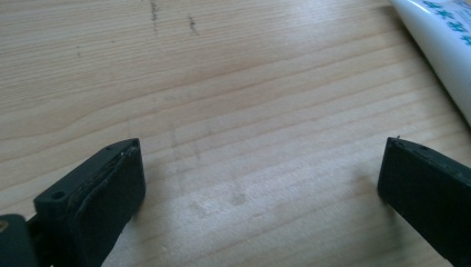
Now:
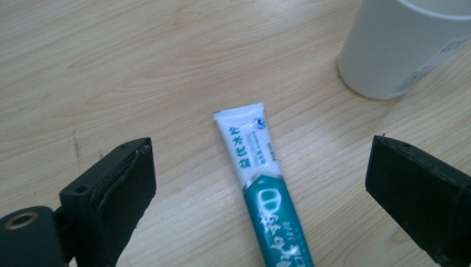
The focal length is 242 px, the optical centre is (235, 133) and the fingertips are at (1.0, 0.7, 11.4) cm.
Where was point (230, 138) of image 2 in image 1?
[429, 13]
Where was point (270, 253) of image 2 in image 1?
out of view
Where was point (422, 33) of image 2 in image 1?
out of view
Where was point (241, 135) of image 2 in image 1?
[447, 10]
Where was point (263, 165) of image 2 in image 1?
out of view
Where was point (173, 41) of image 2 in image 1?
out of view
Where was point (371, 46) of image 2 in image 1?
out of view
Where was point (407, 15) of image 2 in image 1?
out of view
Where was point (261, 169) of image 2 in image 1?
out of view
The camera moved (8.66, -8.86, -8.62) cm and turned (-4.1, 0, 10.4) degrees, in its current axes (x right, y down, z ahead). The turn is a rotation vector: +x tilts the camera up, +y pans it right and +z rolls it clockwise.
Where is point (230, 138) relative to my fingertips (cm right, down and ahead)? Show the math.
Same point in image 1: (429, 13)
Lens distortion: small
With the camera's turn undone = (429, 13) rotated by (4.1, 0, -10.4) degrees = (410, -45)
Parallax in y = -45 - 138 = -183 px
Pixels from centre = -45 - 133 = -178 px
Depth = (focal length * move down - pixels from centre * move ahead) / parallax = (242 * (-8.86) - (-178) * (-8.62)) / (-183) = (-2144.12 - 1534.36) / (-183) = -3678.48 / (-183) = 20.1 cm
Right of the camera = (x - centre x) * depth / focal length = (230 - 235) * 20.1 / 242 = -0.4 cm
Down from the camera = (y - centre y) * depth / focal length = (138 - 133) * 20.1 / 242 = 0.4 cm
Offset = (right, down, depth) - fingertips = (-0.4, 0.4, 20.1) - (1.0, 0.7, 11.4) = (-1.4, -0.3, 8.7) cm
Would closing now pinch that exact spot? no
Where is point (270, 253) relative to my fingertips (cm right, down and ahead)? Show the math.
Same point in image 1: out of view, so can't triangulate
Depth by eye ~ 16.1 cm
Right of the camera = (x - centre x) * depth / focal length = (270 - 235) * 16.1 / 242 = 2.3 cm
Down from the camera = (y - centre y) * depth / focal length = (253 - 133) * 16.1 / 242 = 8.0 cm
Offset = (right, down, depth) - fingertips = (2.3, 8.0, 16.1) - (1.0, 0.7, 11.4) = (1.3, 7.3, 4.7) cm
Would closing now pinch that exact spot? no
